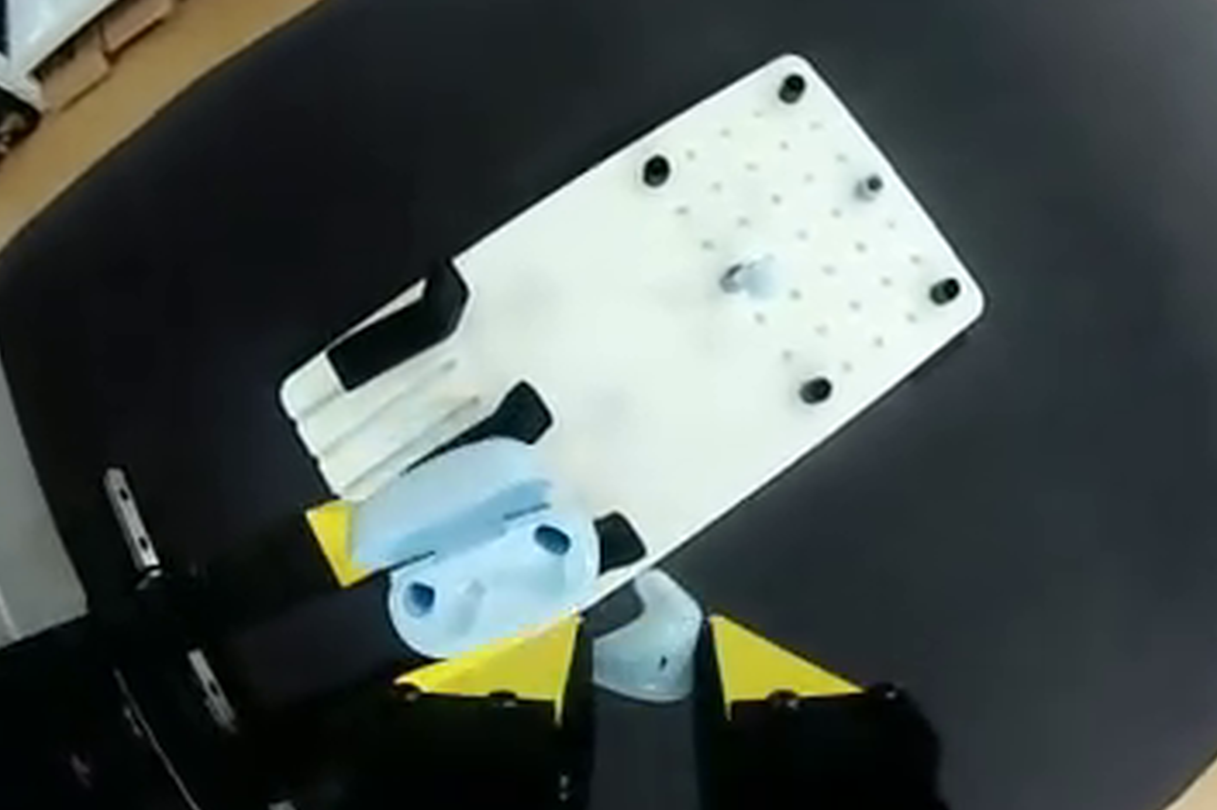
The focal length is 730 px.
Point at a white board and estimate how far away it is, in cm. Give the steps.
Location: (667, 373)
Endpoints: (531, 210), (737, 504)
Apparent span = √((737 − 531)² + (504 − 210)²) = 359 px
Actual span ≈ 15.8 cm
Distance from the camera = focal length × actual span ÷ apparent span = 730 × 15.8 ÷ 359 = 32.1 cm
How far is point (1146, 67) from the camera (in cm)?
36.7
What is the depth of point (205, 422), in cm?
29.9
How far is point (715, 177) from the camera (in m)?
0.33
